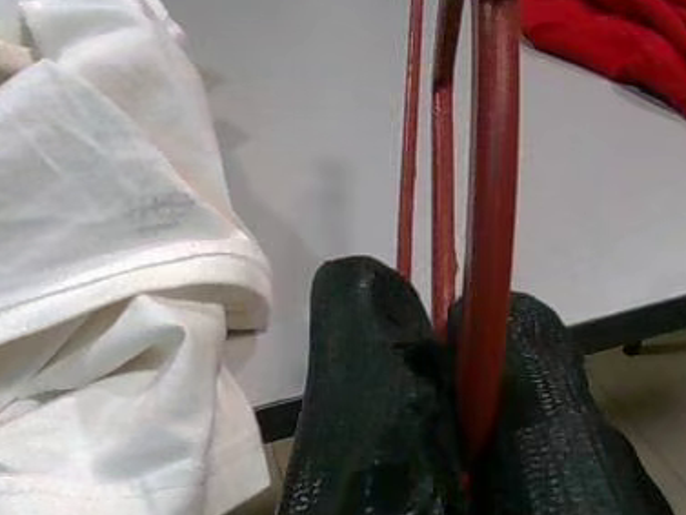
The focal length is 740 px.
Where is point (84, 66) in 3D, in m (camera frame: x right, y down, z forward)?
(-0.081, -0.060, 0.240)

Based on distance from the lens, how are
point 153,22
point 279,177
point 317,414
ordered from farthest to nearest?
point 279,177, point 153,22, point 317,414

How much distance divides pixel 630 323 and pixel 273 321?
12.7 cm

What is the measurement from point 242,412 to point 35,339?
0.062 metres

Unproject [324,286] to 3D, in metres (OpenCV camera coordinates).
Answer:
(-0.002, 0.003, 0.089)

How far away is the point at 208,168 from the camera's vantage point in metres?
0.260

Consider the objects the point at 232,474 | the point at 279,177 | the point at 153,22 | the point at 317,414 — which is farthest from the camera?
the point at 279,177

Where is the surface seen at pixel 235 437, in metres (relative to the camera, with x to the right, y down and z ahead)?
(-0.030, 0.051, 0.212)

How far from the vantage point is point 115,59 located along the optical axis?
24.7 cm

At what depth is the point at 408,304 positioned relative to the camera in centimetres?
8.3

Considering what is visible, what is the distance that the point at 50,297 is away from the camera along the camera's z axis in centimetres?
21.4

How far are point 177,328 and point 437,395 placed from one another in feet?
0.510

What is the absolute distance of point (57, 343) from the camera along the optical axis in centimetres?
21.7

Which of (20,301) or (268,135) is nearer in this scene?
(20,301)

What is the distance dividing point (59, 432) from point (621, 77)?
1.245 ft

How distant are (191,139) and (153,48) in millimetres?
34

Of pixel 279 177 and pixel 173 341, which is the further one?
pixel 279 177

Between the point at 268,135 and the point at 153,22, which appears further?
the point at 268,135

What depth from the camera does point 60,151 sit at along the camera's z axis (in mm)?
226

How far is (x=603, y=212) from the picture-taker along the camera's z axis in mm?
319

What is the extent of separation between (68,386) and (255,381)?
0.054 metres

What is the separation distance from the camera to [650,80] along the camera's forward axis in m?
0.424

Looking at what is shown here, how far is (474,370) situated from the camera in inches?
2.51
